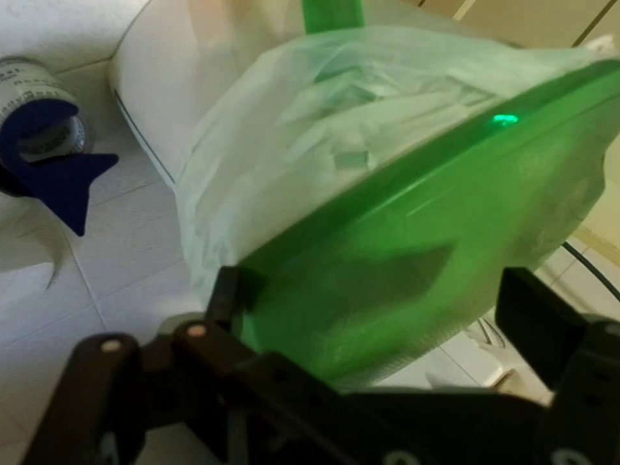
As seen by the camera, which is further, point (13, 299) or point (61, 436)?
point (13, 299)

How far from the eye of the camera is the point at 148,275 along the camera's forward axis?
43.2 centimetres

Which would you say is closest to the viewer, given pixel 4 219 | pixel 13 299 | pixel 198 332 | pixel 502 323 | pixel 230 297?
pixel 198 332

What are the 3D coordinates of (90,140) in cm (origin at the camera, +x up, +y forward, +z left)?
(5.1, 25.7, 12.2)

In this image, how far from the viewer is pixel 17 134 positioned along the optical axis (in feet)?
0.738

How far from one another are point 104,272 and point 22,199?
151 mm

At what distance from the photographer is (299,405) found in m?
0.083

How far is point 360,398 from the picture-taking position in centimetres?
9.5

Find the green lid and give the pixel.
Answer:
[444, 225]

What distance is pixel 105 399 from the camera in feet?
0.288

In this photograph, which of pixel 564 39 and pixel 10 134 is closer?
pixel 10 134

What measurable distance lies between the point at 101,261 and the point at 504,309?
1.060ft

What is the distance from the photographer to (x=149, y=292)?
44.7 cm

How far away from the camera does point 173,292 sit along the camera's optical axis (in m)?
0.470

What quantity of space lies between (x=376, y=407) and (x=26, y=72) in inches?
9.79

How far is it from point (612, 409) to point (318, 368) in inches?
4.16

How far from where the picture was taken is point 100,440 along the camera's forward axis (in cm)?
7.9

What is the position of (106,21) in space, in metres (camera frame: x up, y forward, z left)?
(0.124, 0.271, 0.119)
